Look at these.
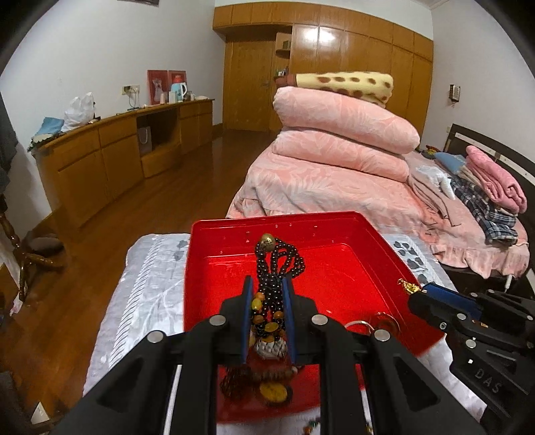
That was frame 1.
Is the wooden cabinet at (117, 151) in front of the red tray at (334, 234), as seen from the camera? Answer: no
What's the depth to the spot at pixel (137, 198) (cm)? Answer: Close to 131 centimeters.
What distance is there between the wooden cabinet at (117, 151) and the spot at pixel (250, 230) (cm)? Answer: Roughly 146 centimeters in a straight line.
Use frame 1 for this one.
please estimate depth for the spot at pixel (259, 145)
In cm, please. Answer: Close to 260 centimeters.
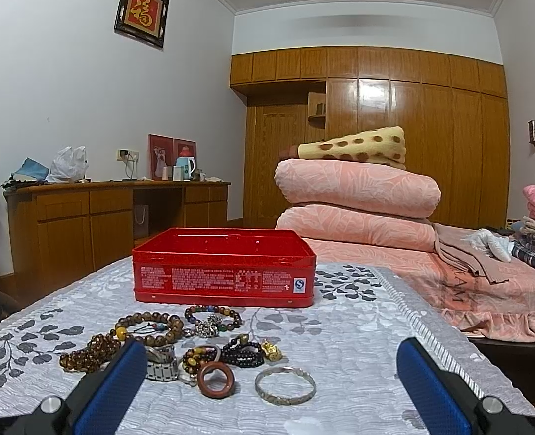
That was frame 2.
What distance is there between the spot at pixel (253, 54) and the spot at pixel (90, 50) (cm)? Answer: My estimate is 237 centimeters.
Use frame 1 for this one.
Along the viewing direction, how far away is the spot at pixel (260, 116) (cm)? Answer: It's roughly 330 centimeters from the lens.
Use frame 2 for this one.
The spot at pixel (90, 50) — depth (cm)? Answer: It's 184 centimeters away.
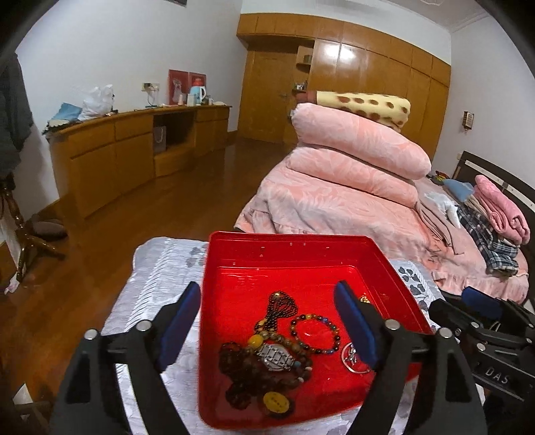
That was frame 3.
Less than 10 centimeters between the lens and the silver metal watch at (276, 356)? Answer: no
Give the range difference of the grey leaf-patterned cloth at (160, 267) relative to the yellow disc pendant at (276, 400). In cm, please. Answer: About 13 centimeters further away.
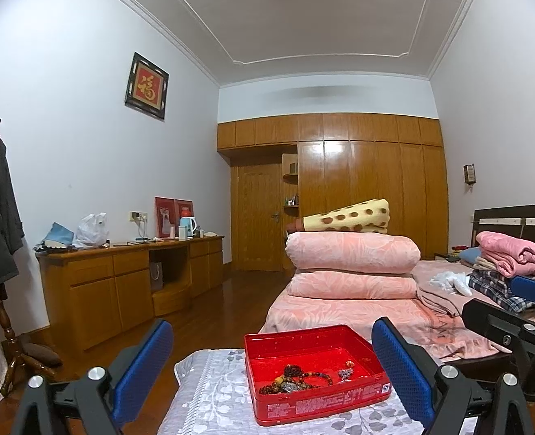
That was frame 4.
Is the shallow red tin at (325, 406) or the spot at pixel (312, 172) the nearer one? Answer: Pretty sure it's the shallow red tin at (325, 406).
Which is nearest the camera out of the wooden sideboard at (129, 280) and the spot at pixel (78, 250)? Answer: I'd say the spot at pixel (78, 250).
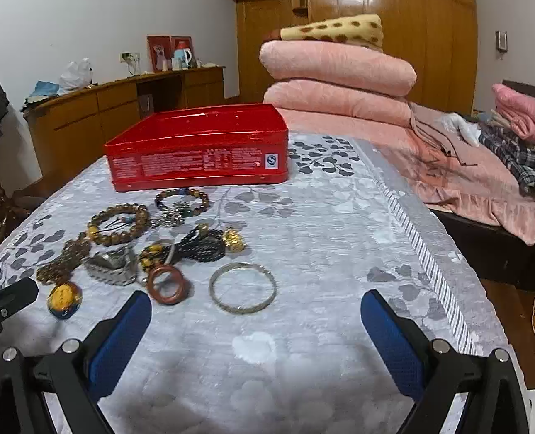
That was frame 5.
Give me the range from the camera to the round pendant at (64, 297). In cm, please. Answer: I'd estimate 15 centimeters.
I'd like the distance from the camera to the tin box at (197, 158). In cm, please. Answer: Maybe 30 centimeters.
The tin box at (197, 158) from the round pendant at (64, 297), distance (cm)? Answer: Close to 21 centimeters.
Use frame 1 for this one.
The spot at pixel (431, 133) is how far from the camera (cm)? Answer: Its depth is about 210 centimeters.
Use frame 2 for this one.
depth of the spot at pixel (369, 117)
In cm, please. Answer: 328 centimeters or so.
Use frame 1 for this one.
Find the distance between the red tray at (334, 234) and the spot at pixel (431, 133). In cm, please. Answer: That's roughly 328 centimeters.
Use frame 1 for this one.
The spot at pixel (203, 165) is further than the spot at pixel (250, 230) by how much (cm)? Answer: About 161 centimeters.
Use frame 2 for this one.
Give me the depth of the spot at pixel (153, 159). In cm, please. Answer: I'd estimate 271 centimeters.
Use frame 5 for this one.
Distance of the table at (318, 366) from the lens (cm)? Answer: Depth: 13 centimeters.
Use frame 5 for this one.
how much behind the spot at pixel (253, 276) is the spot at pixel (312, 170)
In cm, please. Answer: My estimate is 16 centimeters.
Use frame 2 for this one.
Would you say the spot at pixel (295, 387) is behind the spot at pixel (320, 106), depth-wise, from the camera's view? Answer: no
